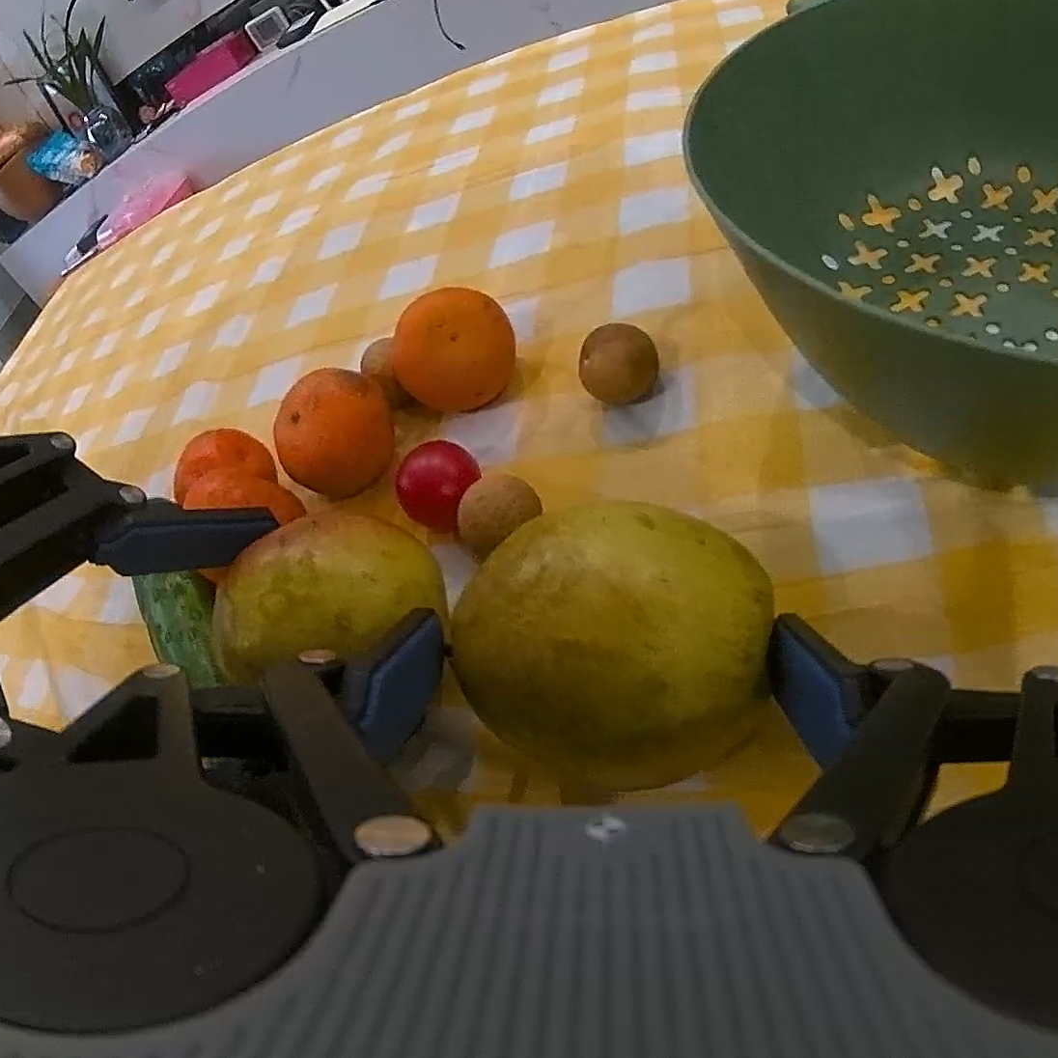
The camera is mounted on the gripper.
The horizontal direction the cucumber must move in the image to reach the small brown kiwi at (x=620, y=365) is right.
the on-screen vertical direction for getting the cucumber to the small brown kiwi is up
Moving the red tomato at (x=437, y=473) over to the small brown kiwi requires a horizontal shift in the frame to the right.
